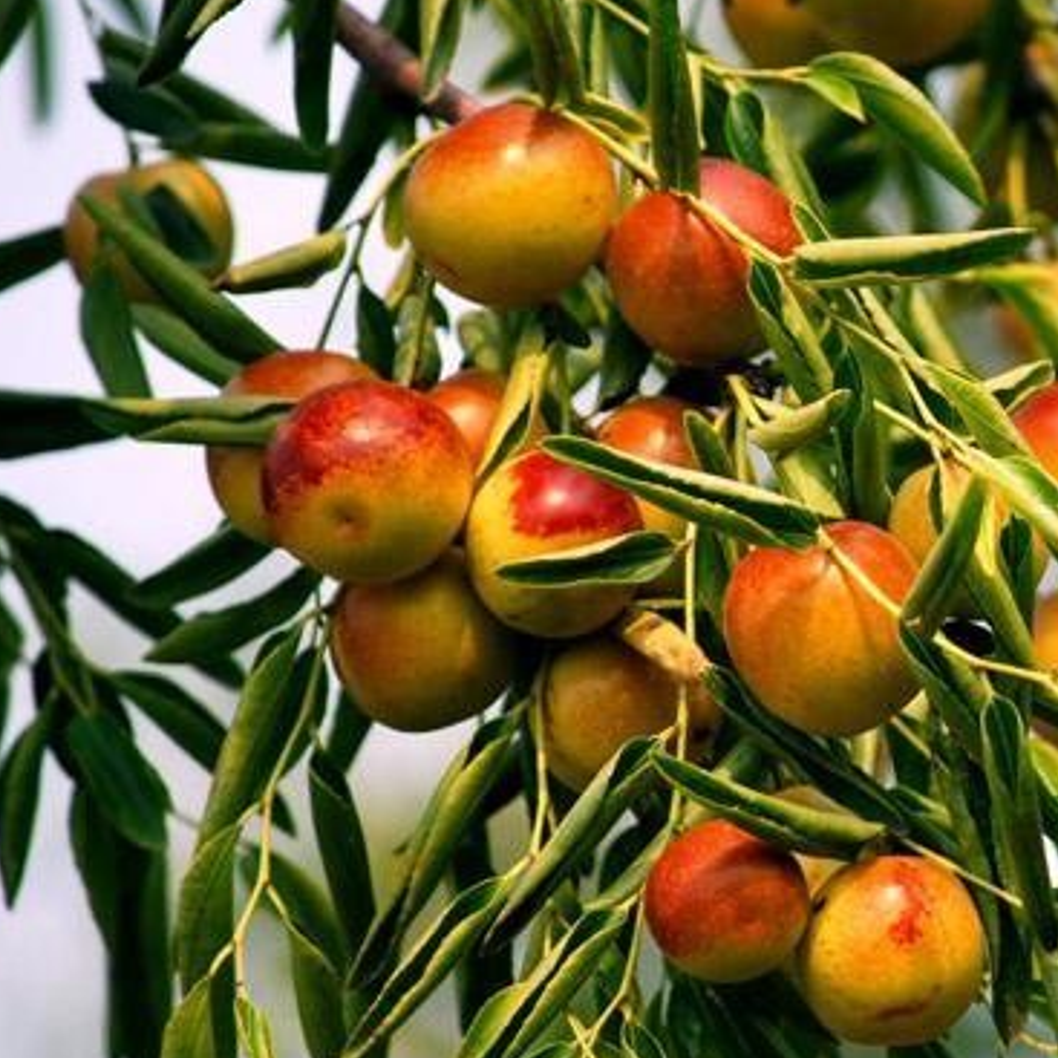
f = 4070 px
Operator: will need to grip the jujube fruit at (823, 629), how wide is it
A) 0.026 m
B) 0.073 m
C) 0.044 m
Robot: A
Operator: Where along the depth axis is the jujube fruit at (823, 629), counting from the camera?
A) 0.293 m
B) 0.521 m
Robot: B
